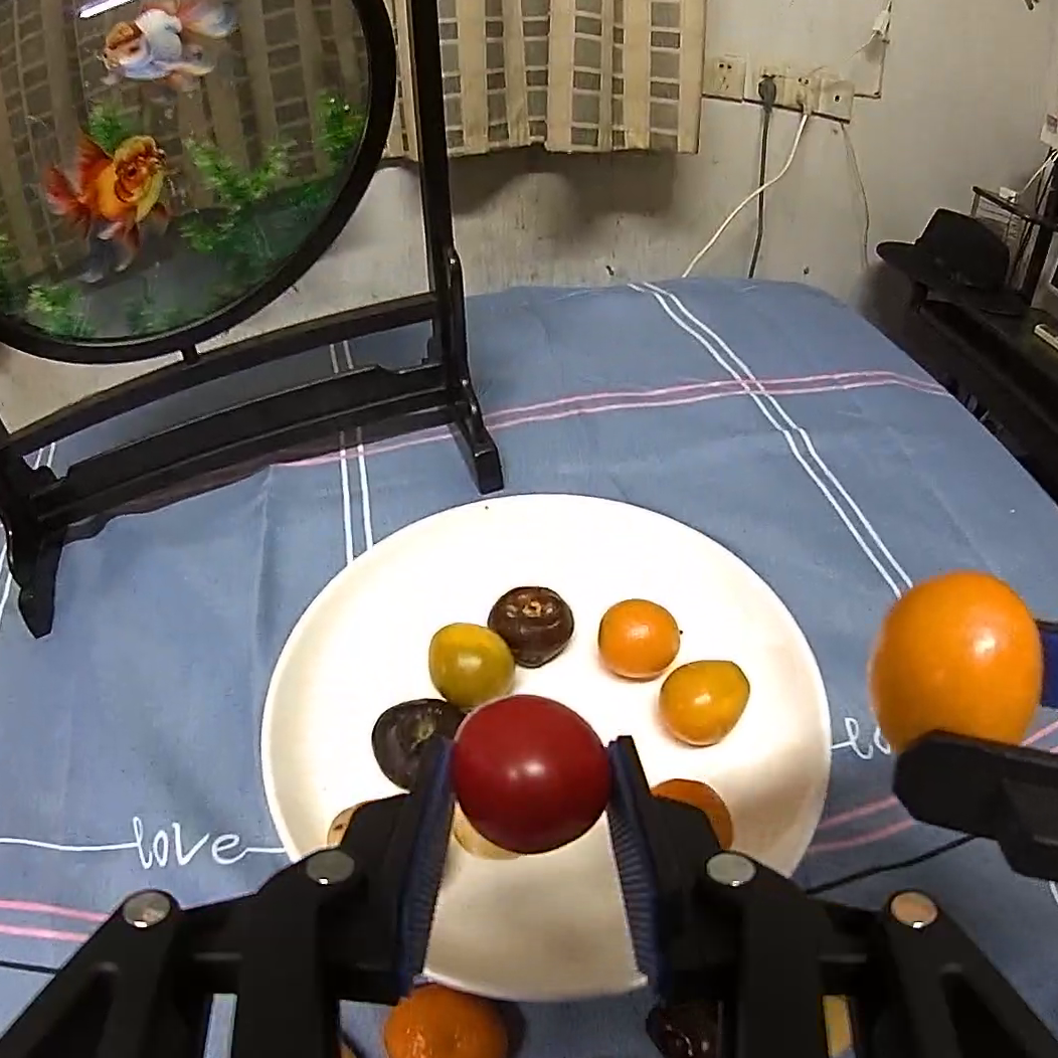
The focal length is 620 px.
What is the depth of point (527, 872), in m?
0.24
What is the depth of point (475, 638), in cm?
27.6
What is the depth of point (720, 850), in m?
0.09
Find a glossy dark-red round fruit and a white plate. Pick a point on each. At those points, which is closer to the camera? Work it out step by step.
Glossy dark-red round fruit: at (529, 765), depth: about 10.6 cm
White plate: at (518, 929), depth: about 22.3 cm
Comparison: 10.6 < 22.3
Closer: glossy dark-red round fruit
